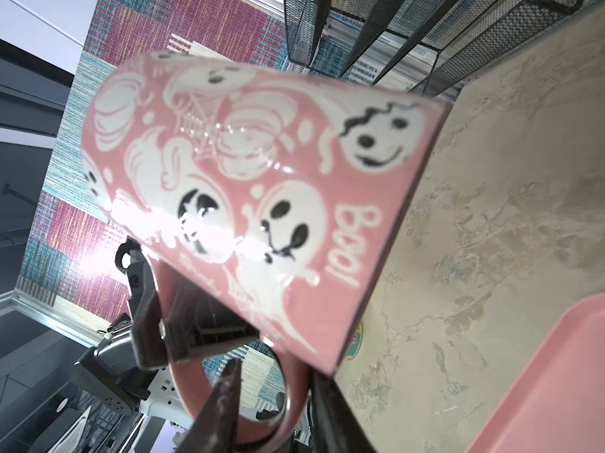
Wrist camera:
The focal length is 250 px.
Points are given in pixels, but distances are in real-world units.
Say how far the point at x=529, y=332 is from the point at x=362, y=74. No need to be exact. About 0.61 metres
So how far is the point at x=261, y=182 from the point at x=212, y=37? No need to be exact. About 0.77 metres
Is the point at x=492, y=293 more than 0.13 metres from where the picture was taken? Yep
